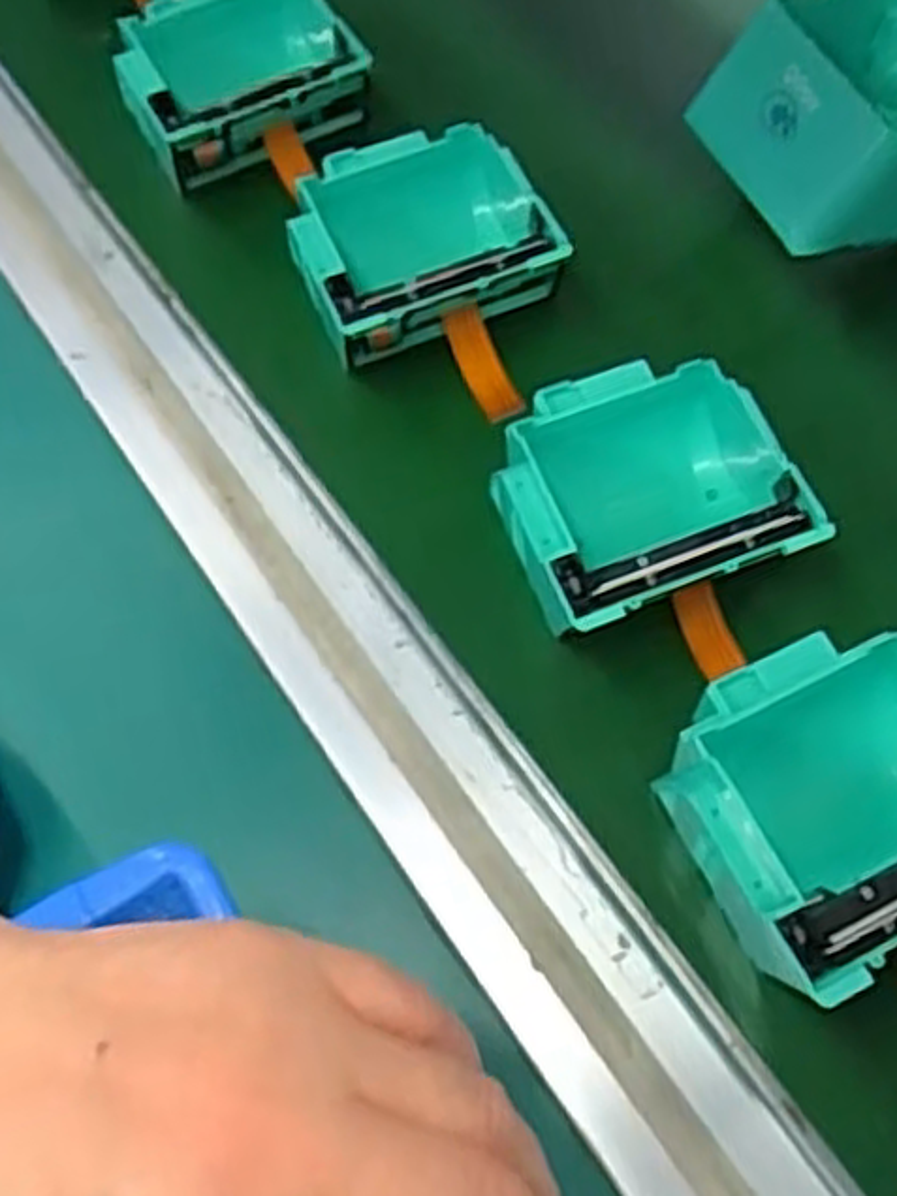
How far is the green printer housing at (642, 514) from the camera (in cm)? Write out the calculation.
Edge pixels: (507, 537), (774, 434)
Actual size ~ 8.0 cm
Size in pixels = sqrt((774 - 507)**2 + (537 - 434)**2) = 286 px
Focal length ~ 1240 px
Depth = focal length * actual size / size in pixels = 1240 * 8.0 / 286 = 34.7 cm
